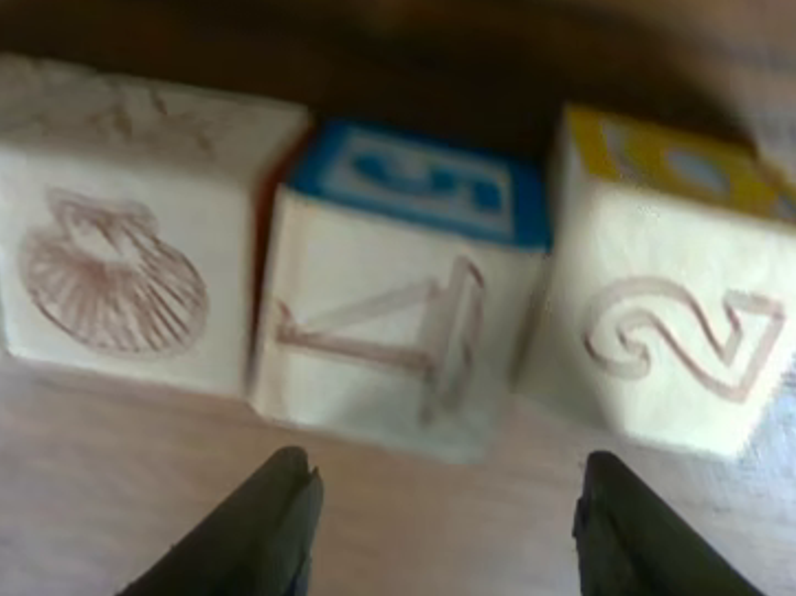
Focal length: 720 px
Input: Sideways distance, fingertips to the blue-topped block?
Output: 0.5 cm left
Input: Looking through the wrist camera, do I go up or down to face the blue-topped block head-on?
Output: up
